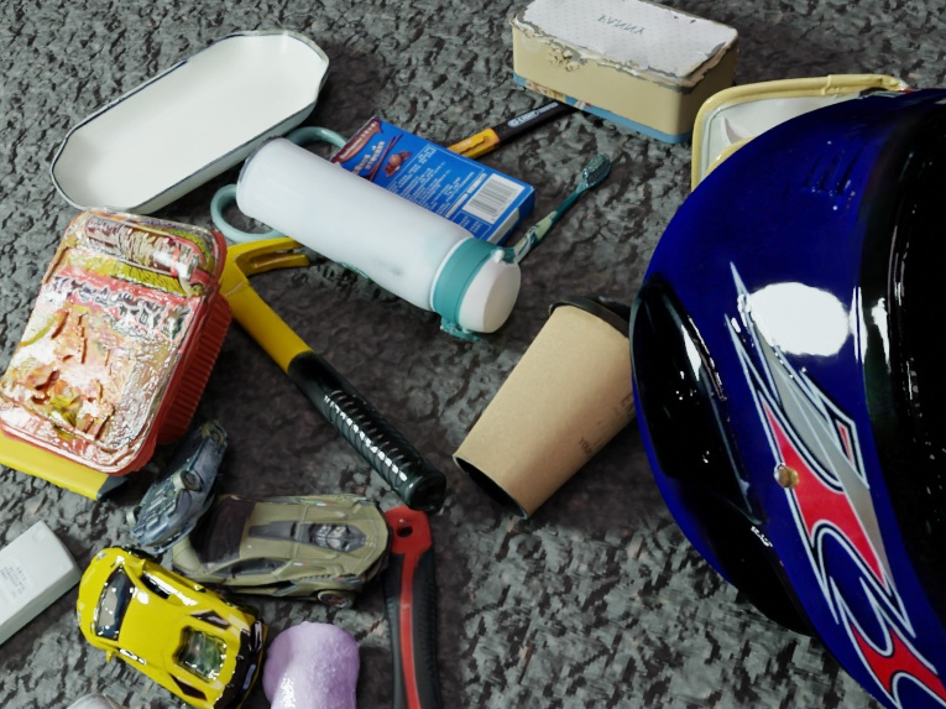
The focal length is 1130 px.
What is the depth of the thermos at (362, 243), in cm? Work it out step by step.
Edge pixels: (248, 159), (513, 311)
Actual size across the line of sight ≈ 22.4 cm
Apparent size = √((513 − 248)² + (311 − 159)²) = 305 px
Distance from the camera = focal length × actual size / apparent size = 1130 × 22.4 / 305 = 83.0 cm
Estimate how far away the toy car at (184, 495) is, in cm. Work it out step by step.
Edge pixels: (226, 433), (139, 549)
Actual size across the line of sight ≈ 9.9 cm
Apparent size = √((226 − 139)² + (549 − 433)²) = 145 px
Distance from the camera = focal length × actual size / apparent size = 1130 × 9.9 / 145 = 77.2 cm
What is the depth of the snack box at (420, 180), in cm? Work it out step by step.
Edge pixels: (346, 142), (523, 219)
Actual size across the line of sight ≈ 15.1 cm
Apparent size = √((523 − 346)² + (219 − 142)²) = 193 px
Distance from the camera = focal length × actual size / apparent size = 1130 × 15.1 / 193 = 88.4 cm
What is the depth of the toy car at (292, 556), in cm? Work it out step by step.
Edge pixels: (168, 550), (387, 550)
Actual size across the line of sight ≈ 14.3 cm
Apparent size = 387 − 168 = 219 px
Distance from the camera = focal length × actual size / apparent size = 1130 × 14.3 / 219 = 73.8 cm
